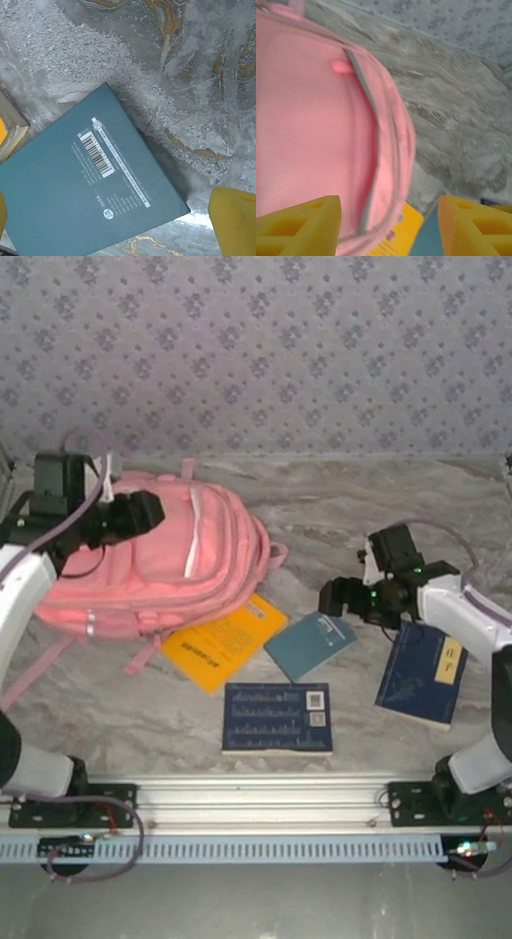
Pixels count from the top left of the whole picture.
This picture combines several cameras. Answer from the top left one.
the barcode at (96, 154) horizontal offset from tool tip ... Left by 0.6 centimeters
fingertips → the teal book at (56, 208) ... 9.2 centimeters
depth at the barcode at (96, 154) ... 15.2 centimeters
